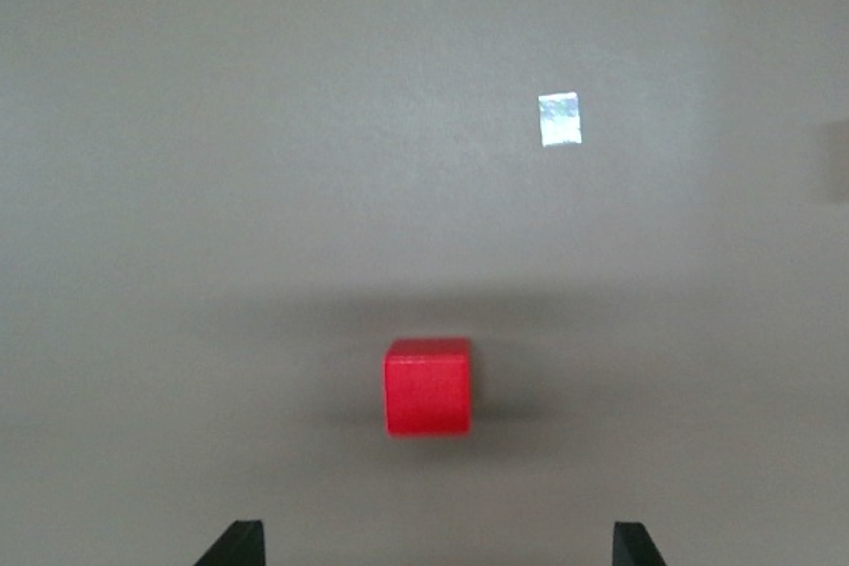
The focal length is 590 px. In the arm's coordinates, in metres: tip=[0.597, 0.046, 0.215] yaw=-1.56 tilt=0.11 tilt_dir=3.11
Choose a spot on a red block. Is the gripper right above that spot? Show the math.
Red block: pixel (428, 370)
Going straight down, the gripper lands at: (461, 359)
Gap right in the image ≈ -0.019 m
Gap up in the image ≈ -0.006 m
Image right, in the arm's axes = (cos(yaw), sin(yaw)) = (cos(-1.56), sin(-1.56)) = (0.011, -1.000)
Image up, in the arm's axes = (-sin(yaw), cos(yaw)) = (1.000, 0.011)
Move = gap right × image right + gap up × image up = -0.019 × (0.011, -1.000) + (-0.006) × (1.000, 0.011) = (-0.006, 0.019) m
Target = tip + move = (0.597, 0.046) + (-0.006, 0.019) = (0.591, 0.065) m
Length of the move = √((-0.006)² + 0.019²) = 0.01992 m
Lined up (within 0.02 m)? 0.01992 < 0.02, so yes
